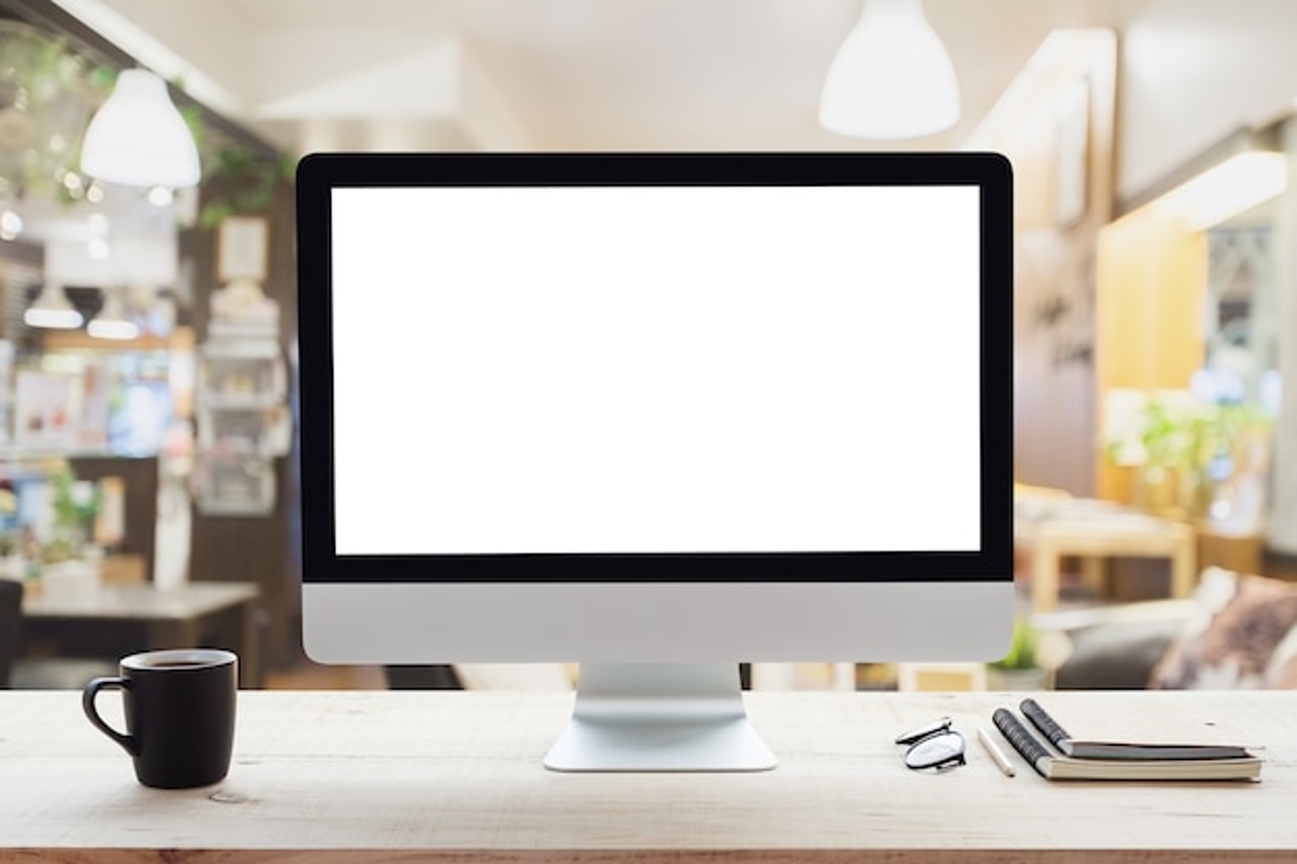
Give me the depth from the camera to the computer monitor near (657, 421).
1.48 meters
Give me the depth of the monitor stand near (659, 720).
1.56 meters
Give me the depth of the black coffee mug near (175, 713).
1.43 meters
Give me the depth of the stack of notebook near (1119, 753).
1.46 meters
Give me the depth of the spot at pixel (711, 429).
1.48 meters
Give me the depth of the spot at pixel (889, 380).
1.49 meters
